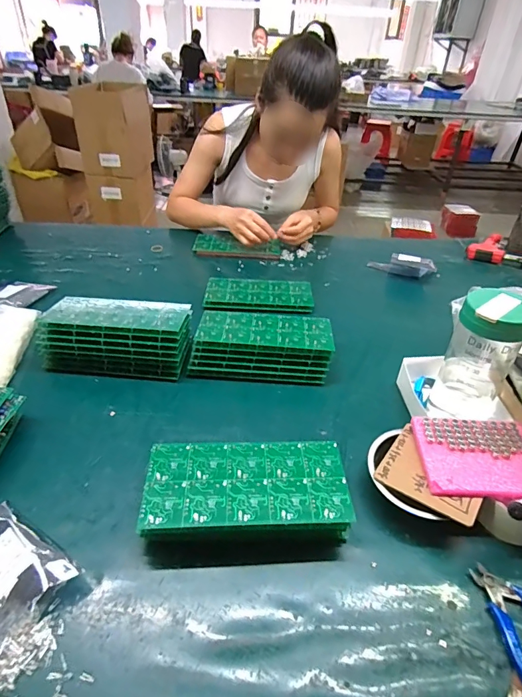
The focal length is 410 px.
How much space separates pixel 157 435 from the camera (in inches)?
23.08

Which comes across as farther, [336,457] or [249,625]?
[336,457]

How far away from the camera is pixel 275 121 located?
3.039ft

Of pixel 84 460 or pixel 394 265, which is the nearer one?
pixel 84 460

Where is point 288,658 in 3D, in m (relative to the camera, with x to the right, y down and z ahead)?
(0.025, 0.284, 0.374)

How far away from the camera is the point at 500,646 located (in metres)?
0.389

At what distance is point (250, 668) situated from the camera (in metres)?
0.368

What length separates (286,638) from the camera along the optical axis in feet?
1.269

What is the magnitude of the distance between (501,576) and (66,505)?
49.8 centimetres

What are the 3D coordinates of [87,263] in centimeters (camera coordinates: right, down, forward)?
(-43.4, -21.3, 102.5)

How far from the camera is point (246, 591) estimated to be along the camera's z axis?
42.2cm

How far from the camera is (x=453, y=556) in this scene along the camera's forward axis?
0.462 m

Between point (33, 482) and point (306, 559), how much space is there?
1.137ft

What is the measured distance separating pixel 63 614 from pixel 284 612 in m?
0.216

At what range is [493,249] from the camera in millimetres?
1112

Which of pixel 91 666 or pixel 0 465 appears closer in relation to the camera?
pixel 91 666

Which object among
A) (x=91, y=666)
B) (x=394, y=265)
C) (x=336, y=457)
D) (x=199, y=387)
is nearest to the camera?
(x=91, y=666)

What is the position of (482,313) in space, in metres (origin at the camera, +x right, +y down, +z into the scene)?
(0.267, -0.042, 0.492)

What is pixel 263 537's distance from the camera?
0.470m

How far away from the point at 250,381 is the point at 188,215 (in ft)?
2.417

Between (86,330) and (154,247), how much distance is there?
49.6 centimetres

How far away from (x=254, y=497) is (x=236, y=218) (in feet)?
2.573

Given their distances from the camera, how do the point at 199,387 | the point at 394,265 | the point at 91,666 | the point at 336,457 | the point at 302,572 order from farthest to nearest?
the point at 394,265
the point at 199,387
the point at 336,457
the point at 302,572
the point at 91,666
